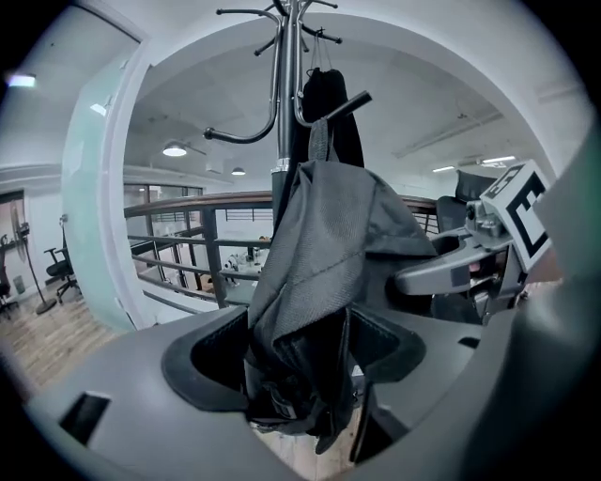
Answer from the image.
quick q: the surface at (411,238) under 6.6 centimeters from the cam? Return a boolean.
false
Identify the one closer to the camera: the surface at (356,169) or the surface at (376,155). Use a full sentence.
For the surface at (356,169) versus the surface at (376,155), closer to the camera is the surface at (356,169).
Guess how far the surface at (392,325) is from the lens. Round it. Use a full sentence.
The surface at (392,325) is at a depth of 5 centimeters.
